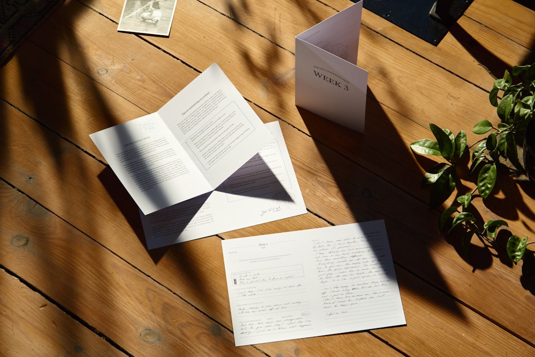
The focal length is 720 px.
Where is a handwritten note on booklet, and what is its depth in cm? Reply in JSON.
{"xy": [312, 283], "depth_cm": 120.6}
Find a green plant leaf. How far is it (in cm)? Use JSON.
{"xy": [442, 188], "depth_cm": 121.1}
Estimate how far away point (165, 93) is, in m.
1.32
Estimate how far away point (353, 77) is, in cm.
114.8
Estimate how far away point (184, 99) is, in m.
1.27
